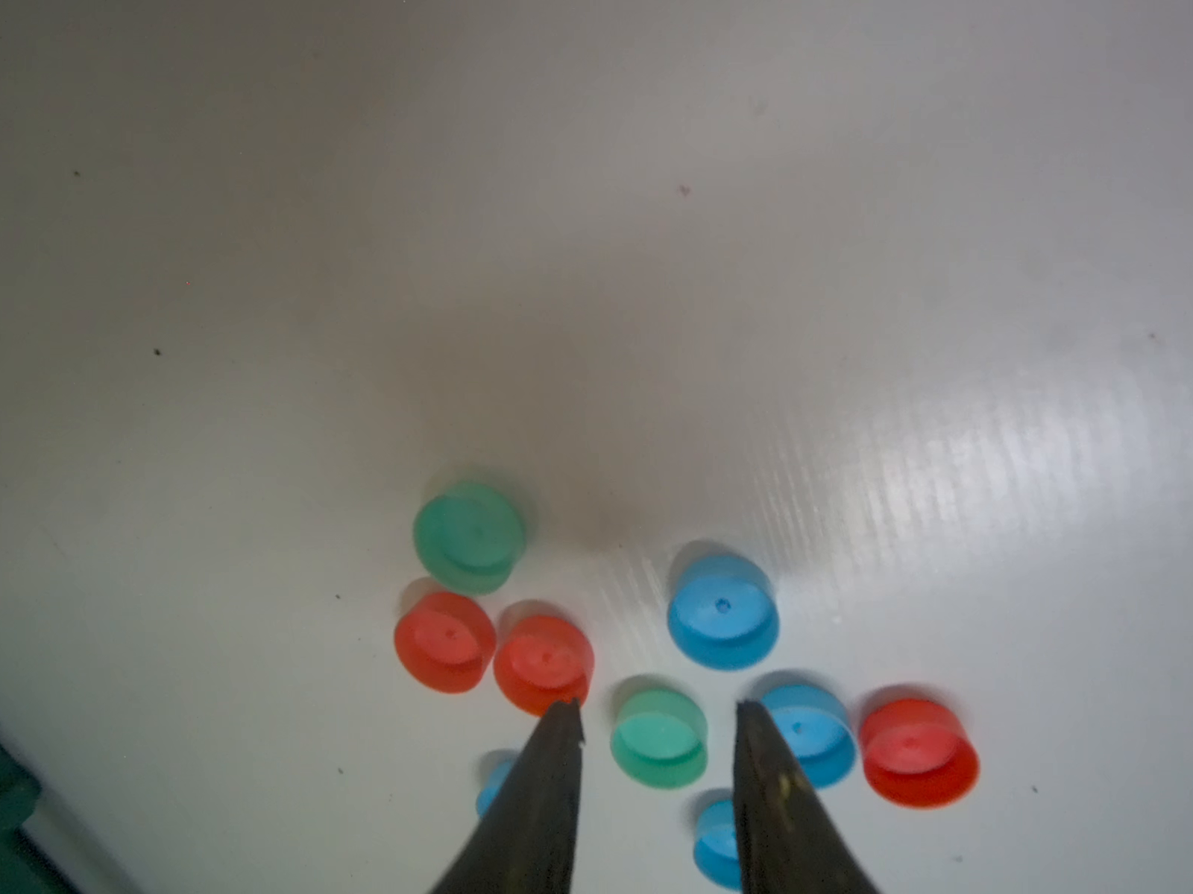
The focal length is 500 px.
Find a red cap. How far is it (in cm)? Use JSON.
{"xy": [442, 631], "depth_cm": 13.4}
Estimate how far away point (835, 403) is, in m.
0.104
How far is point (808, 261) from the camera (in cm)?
9.6
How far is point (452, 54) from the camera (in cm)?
9.4
